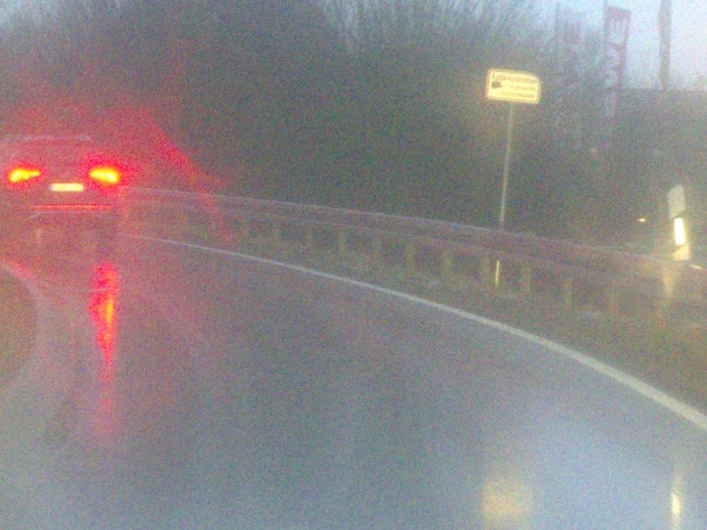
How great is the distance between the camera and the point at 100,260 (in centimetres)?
4456

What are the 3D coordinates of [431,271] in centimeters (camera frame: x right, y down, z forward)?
(94, 8, 3550)

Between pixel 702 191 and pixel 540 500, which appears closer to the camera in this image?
pixel 702 191

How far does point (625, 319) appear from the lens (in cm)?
2171

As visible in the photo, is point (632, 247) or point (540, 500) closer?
point (632, 247)

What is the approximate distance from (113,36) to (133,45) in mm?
1450

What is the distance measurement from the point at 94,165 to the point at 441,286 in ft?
42.7

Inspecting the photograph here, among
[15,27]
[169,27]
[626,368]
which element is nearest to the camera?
[626,368]

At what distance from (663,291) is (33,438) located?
8.43m

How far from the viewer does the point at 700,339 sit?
23606 millimetres

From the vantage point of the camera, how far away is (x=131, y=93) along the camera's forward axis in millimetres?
61445

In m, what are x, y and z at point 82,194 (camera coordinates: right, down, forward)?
(-4.05, -1.05, 44.47)

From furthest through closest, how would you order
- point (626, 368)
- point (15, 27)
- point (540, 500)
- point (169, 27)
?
point (169, 27) → point (540, 500) → point (15, 27) → point (626, 368)

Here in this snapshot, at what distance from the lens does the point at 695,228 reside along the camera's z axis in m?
21.5

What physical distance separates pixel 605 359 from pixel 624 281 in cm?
73

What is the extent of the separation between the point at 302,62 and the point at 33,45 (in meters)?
26.1

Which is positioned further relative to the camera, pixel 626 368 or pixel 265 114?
pixel 265 114

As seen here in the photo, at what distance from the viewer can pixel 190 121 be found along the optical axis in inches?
2371

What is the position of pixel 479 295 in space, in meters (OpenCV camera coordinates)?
(1.39, 0.33, 32.56)

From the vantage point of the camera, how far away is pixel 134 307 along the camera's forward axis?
44.7 m

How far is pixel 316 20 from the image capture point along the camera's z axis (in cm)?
4871

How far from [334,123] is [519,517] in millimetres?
17079

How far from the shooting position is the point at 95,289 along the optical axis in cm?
4450
